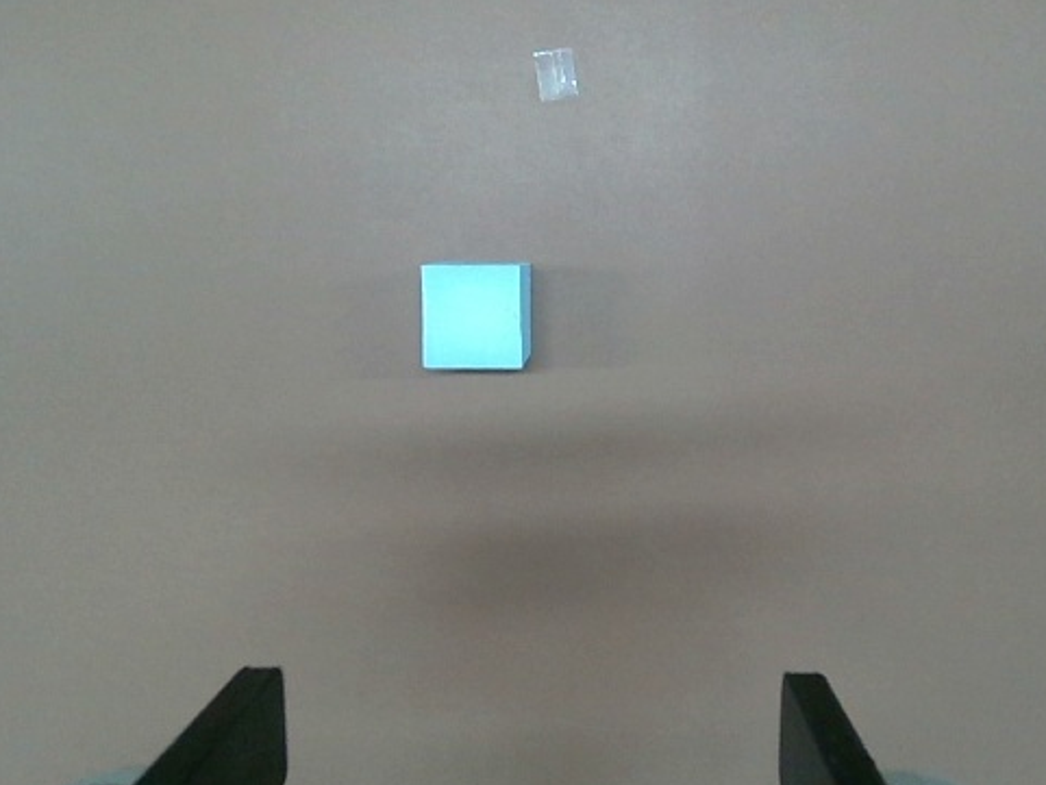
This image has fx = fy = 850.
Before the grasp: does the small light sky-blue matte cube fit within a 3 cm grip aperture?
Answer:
no
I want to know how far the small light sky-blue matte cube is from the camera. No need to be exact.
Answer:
49 cm
